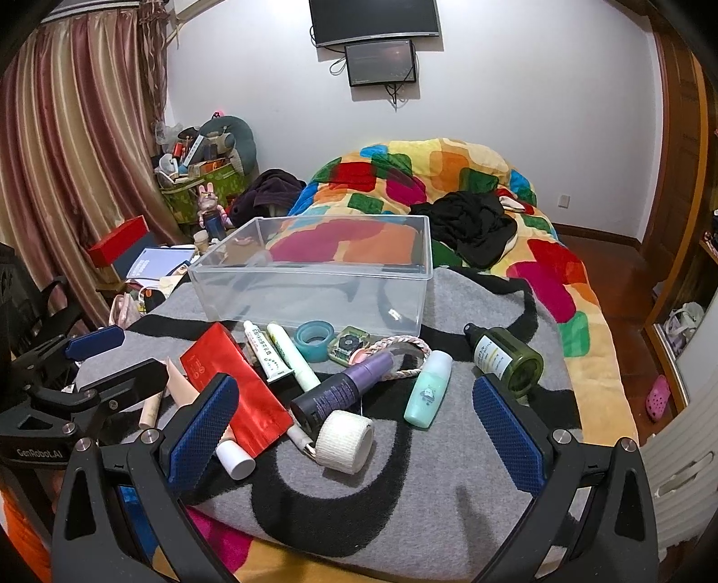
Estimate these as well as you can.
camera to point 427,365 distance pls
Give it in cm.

Around 22.2 cm.

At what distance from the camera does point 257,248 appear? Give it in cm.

Somewhere near 40.6 cm.

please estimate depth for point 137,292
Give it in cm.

Roughly 73.4 cm.

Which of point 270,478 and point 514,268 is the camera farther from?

Point 514,268, by depth.

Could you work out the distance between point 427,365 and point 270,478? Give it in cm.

About 15.1 cm, straight-line.

